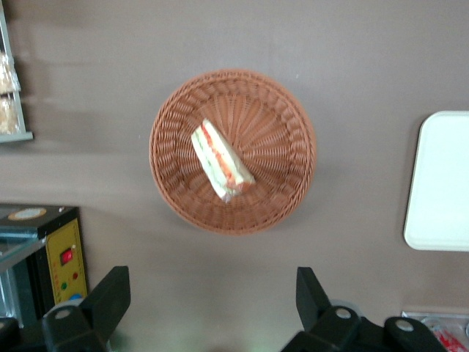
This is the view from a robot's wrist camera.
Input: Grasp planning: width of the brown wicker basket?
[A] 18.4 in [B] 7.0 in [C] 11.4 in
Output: [C]
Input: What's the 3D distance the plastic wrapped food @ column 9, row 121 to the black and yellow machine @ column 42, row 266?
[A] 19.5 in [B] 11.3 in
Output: [B]
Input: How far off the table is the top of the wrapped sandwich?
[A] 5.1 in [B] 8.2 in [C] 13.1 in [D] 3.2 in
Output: [A]
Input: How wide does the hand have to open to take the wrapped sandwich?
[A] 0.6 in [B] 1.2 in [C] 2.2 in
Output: [C]
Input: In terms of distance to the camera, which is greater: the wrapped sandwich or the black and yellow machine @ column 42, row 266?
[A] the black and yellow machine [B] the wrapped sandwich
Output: [A]
